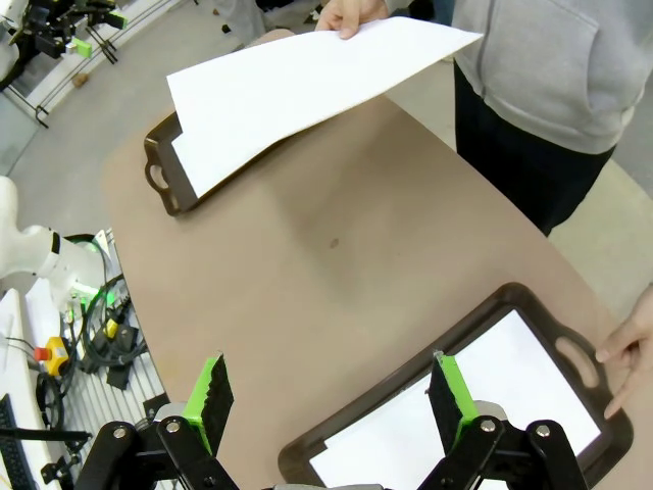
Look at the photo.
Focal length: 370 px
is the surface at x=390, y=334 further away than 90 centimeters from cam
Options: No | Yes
No
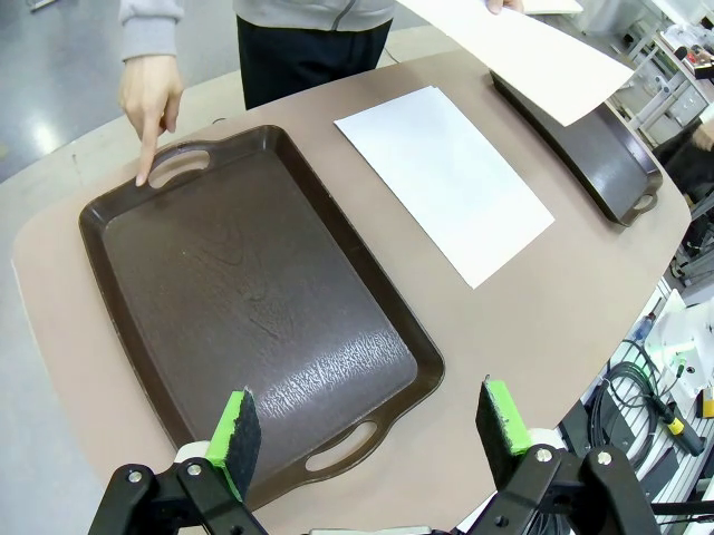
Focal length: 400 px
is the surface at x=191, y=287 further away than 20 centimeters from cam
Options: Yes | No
Yes
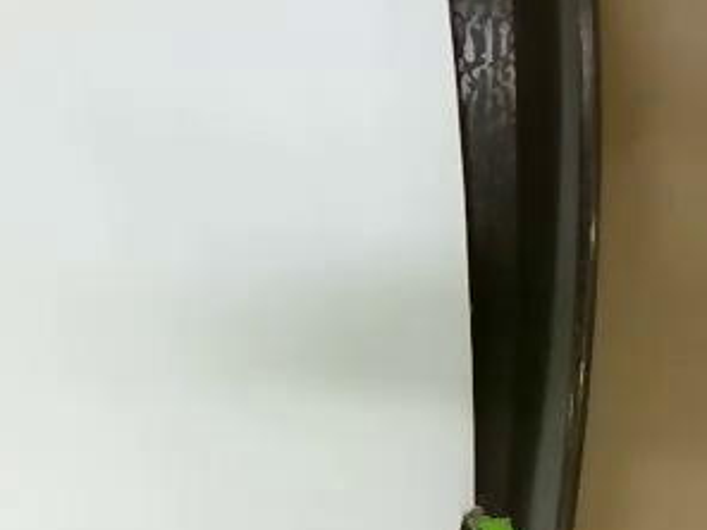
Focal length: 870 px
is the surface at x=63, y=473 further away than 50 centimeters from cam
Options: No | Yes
No
